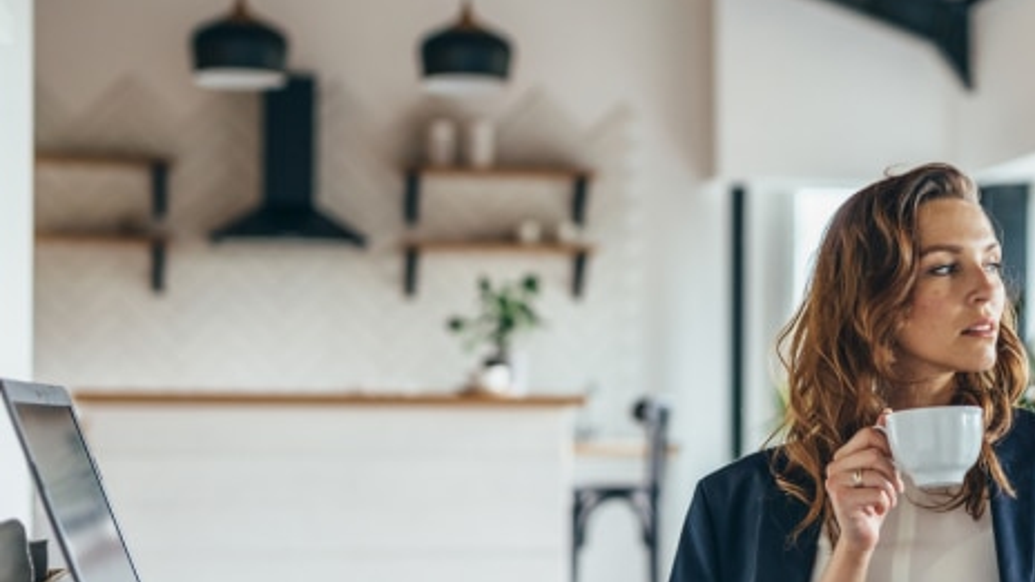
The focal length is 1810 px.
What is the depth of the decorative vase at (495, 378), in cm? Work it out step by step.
Endpoints: (471, 383), (513, 383)
Actual size ≈ 14.7 cm
Size in the image = 513 − 471 = 42 px
Depth = focal length × actual size ÷ size in the image = 1810 × 14.7 ÷ 42 = 633.5 cm
